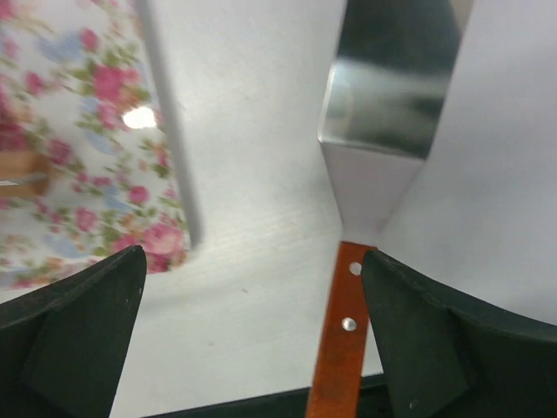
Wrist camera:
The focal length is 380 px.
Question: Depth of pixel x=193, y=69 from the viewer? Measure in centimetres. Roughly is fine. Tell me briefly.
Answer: Looks like 25 cm.

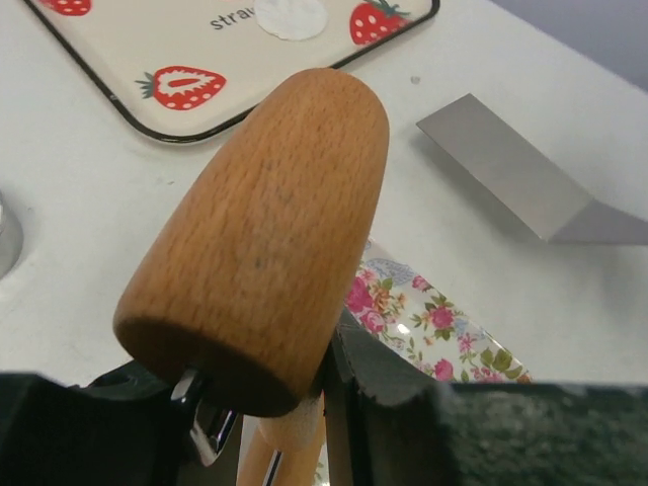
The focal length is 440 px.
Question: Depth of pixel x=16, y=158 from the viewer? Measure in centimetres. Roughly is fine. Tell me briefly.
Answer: Looks like 29 cm.

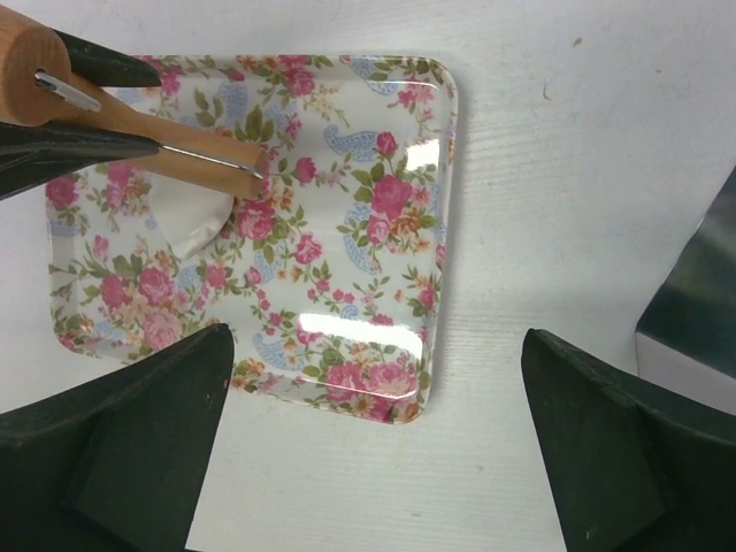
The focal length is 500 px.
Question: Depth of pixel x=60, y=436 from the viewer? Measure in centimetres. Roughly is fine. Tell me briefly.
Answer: Looks like 7 cm.

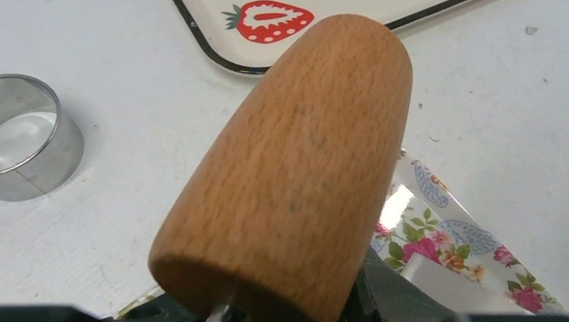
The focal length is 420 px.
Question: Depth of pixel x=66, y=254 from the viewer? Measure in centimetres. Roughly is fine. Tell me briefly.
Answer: Looks like 25 cm.

